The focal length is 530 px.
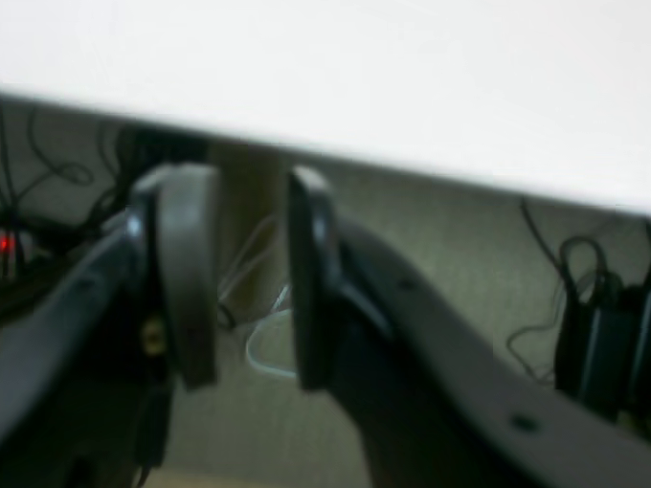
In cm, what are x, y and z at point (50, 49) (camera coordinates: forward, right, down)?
(11.9, -6.7, -4.7)

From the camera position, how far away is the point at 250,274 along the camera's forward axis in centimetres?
88.2

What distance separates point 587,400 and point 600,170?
89.3cm

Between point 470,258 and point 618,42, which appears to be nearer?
point 618,42

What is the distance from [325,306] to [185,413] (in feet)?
2.888

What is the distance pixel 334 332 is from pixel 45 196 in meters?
0.852

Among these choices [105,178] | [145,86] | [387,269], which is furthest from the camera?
[105,178]

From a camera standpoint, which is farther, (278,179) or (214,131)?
(278,179)

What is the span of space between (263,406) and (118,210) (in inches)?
16.44

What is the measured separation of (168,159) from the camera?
0.807 metres

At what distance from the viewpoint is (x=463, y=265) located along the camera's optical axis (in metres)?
0.945

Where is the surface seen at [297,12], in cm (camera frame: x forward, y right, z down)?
(12.9, -0.7, -5.7)

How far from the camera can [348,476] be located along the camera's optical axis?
0.941 metres

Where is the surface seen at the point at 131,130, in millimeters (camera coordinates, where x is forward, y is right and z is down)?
(820, -317, -185)

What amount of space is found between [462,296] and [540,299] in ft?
0.449

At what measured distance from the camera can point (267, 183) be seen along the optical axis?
0.875m

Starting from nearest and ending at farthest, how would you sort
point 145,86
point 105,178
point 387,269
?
point 387,269
point 145,86
point 105,178

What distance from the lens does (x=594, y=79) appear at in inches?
5.59

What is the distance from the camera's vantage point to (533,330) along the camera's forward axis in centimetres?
97.3

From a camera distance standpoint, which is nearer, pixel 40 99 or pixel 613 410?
pixel 40 99

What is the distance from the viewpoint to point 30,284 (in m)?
0.378

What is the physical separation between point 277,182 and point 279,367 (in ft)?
1.047

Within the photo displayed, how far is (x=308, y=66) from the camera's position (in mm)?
130
